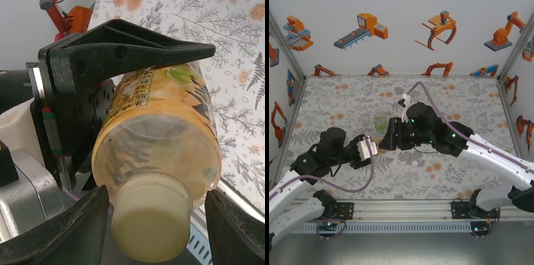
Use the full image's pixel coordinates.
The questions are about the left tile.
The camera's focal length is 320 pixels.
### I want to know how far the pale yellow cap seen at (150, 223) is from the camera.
13 centimeters

